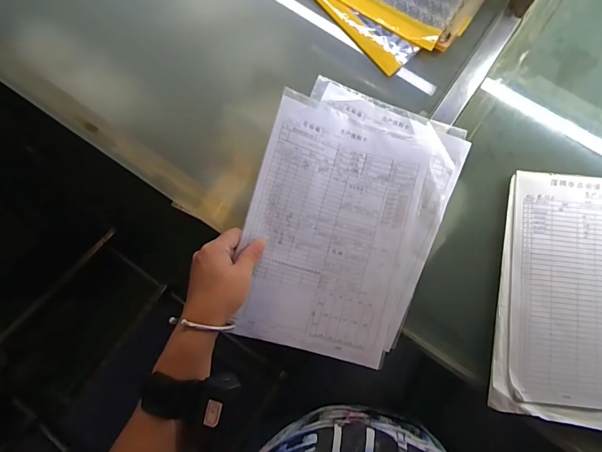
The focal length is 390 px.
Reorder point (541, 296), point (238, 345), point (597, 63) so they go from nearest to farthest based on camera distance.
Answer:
point (541, 296) < point (597, 63) < point (238, 345)

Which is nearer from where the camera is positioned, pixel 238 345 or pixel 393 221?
pixel 393 221

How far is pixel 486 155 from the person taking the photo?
506mm

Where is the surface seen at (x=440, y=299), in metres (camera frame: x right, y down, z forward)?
(0.181, 0.095, 0.487)

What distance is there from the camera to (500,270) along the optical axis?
482 mm

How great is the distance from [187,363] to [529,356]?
0.399 meters

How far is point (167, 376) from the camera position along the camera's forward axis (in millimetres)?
389

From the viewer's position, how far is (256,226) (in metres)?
0.481

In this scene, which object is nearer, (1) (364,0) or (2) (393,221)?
(2) (393,221)

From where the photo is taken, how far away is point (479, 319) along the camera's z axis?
0.478m

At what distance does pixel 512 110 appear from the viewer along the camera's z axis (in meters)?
0.514

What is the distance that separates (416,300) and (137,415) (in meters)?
0.333

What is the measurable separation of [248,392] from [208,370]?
546 mm

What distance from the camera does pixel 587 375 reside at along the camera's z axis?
1.454 feet

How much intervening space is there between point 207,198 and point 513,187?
0.422 metres

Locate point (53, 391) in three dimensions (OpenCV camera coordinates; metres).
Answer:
(-0.581, 0.392, 0.978)

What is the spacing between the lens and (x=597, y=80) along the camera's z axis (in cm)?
51.3

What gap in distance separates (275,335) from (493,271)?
0.953 ft

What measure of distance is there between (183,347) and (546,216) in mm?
466

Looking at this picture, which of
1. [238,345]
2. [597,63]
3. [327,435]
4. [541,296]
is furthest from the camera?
[238,345]

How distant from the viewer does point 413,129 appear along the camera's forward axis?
51.9 centimetres

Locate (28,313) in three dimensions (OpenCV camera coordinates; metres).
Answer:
(-0.650, 0.209, 0.999)
